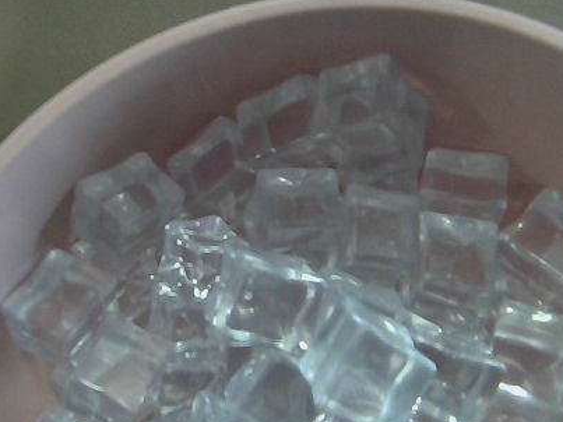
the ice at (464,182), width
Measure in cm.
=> 2.3 centimetres
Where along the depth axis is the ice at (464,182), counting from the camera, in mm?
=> 177 millimetres
